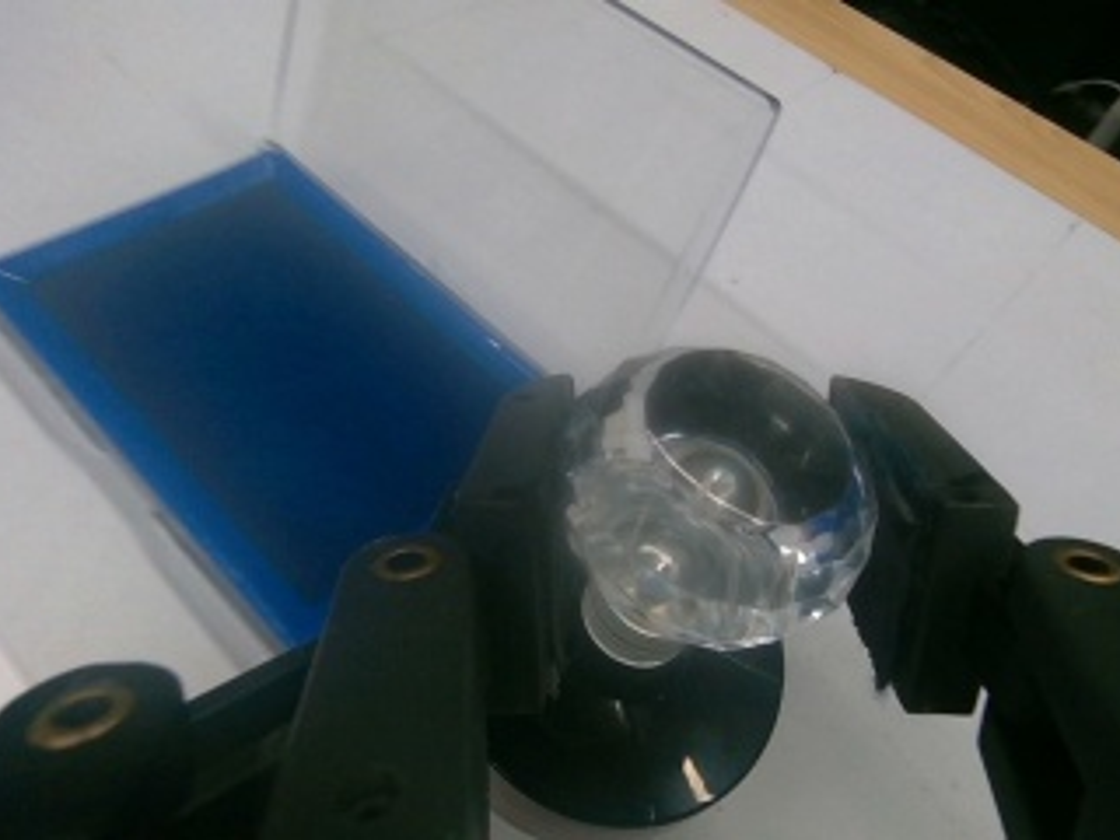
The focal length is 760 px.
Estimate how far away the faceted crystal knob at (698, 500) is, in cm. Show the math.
Real size ~ 3.5 cm
Opposite edges: (572, 500), (873, 500)
Size in pixels = 873 - 572 = 301 px
Depth = focal length * real size / size in pixels = 760 * 3.5 / 301 = 8.8 cm
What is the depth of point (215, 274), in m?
0.195
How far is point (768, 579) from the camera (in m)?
0.083
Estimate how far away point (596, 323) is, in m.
0.192
